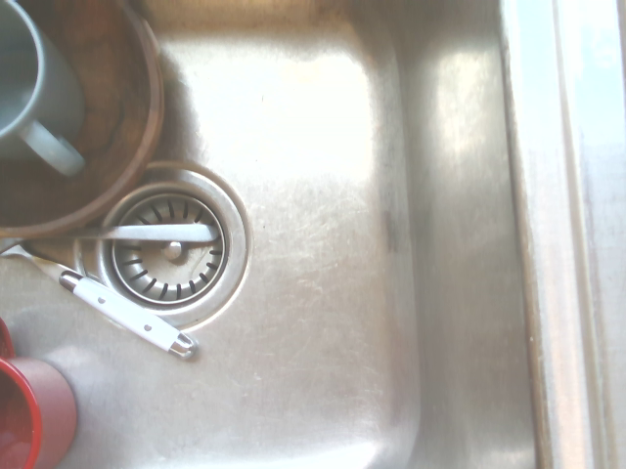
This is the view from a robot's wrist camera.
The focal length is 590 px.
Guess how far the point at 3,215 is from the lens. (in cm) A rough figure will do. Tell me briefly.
From the viewpoint of this photo, the point at 3,215 is 39 cm away.
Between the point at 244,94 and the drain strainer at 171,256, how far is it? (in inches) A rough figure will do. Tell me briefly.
The drain strainer at 171,256 and the point at 244,94 sit about 5 in from each other.
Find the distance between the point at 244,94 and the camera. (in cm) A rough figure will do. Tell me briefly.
From the lens, the point at 244,94 is about 42 cm away.
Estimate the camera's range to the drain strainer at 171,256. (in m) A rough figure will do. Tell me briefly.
The drain strainer at 171,256 appears at a camera distance of 0.41 m.
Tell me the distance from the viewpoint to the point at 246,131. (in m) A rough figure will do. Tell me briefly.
In this image, the depth of the point at 246,131 is roughly 0.41 m.
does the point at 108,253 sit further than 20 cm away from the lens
Yes
